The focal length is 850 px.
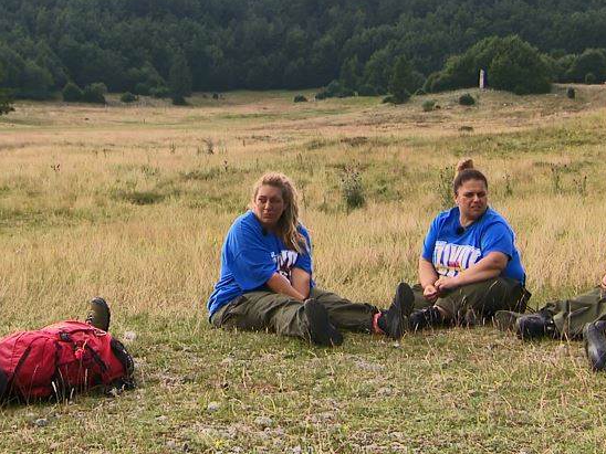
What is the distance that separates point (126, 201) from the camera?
60.1ft

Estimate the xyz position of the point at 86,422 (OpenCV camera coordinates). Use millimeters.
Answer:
(-1145, 1045, 4625)

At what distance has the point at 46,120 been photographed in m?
63.3

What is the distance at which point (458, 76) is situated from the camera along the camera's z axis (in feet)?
260

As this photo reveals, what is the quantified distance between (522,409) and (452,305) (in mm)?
2689

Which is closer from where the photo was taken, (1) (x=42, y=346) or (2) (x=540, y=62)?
(1) (x=42, y=346)

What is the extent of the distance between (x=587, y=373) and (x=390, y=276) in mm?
4404

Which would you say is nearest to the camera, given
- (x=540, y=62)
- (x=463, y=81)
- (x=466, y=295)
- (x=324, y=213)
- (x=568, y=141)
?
(x=466, y=295)

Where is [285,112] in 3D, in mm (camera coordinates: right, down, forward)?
(-1377, -9811, 73205)

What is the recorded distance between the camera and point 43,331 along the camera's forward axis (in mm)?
5424

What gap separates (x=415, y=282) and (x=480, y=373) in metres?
3.75

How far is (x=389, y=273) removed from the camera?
9.72 meters

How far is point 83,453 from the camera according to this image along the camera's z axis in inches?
161

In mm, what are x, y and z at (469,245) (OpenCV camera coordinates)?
(1454, 164, 7333)

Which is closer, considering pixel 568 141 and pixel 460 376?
pixel 460 376

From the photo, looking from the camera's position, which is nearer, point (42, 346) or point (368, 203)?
point (42, 346)

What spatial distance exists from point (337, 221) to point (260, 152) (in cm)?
1380

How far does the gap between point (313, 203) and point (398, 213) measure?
3.00 meters

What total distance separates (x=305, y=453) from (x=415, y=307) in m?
3.52

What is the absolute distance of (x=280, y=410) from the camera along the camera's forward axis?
15.5 feet

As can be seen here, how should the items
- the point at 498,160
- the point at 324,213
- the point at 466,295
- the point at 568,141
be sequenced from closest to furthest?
the point at 466,295 → the point at 324,213 → the point at 498,160 → the point at 568,141

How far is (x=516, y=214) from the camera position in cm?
1311

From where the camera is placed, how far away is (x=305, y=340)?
6.61 metres
